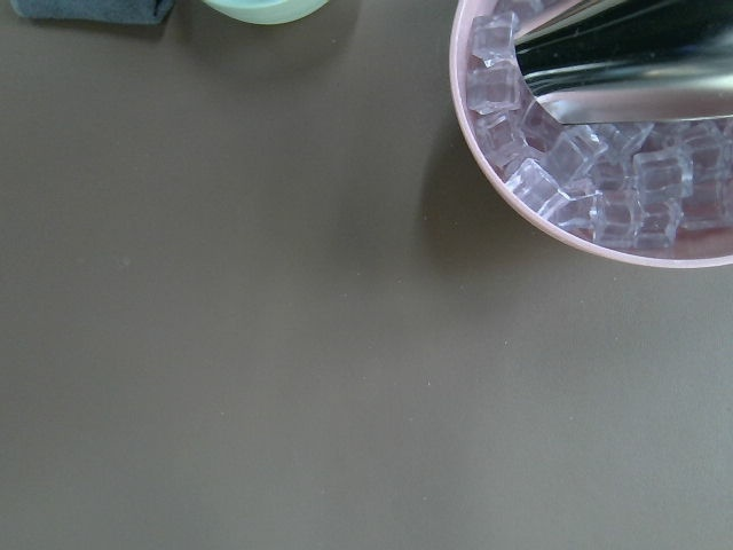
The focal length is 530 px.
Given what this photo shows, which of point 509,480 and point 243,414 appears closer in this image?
point 509,480

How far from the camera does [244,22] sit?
379 millimetres

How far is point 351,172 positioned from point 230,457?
0.676 feet

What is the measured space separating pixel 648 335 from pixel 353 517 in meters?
0.214

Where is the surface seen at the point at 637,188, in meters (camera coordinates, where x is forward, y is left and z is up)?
(0.278, -0.142, 0.045)

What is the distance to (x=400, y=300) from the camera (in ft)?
1.128

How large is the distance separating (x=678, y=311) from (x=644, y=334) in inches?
0.96

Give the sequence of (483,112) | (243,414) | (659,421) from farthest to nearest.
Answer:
(243,414), (659,421), (483,112)

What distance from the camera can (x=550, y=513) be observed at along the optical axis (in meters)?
0.318

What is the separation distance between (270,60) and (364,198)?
12.2cm

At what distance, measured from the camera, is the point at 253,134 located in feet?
1.214

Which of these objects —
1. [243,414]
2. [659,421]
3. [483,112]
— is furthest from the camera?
[243,414]

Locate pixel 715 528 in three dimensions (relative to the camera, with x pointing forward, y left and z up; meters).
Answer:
(0.304, -0.201, -0.148)

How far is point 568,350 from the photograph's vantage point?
326 mm

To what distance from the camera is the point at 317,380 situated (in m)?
0.347

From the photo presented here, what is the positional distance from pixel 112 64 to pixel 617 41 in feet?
1.120

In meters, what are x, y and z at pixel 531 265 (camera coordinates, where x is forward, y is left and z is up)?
(0.334, -0.103, 0.005)

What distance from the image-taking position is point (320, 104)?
0.365m

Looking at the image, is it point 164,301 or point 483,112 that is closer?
point 483,112

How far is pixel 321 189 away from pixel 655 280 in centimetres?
21.9

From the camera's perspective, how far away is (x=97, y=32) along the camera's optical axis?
0.396m

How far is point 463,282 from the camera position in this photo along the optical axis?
0.339 metres
